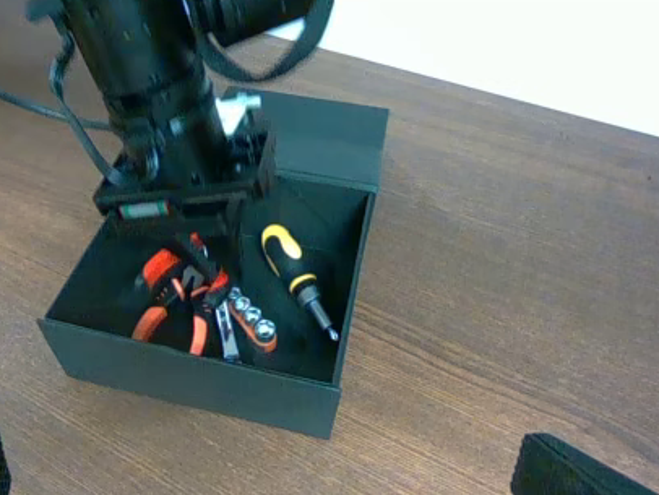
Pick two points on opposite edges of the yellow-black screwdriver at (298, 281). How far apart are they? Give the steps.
True size ≈ 11.4 cm
Opposite edges: (268, 226), (331, 339)
Size in the image = √((331 - 268)² + (339 - 226)²) = 129 px
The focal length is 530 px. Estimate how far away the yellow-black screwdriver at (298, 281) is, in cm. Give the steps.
Distance = focal length · true size / size in the image = 530 · 11.4 / 129 = 46.8 cm
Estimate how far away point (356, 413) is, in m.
0.388
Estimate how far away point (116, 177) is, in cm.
32.1
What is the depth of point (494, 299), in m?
0.457
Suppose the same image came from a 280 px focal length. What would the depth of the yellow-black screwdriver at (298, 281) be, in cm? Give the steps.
Distance = focal length · true size / size in the image = 280 · 11.4 / 129 = 24.7 cm
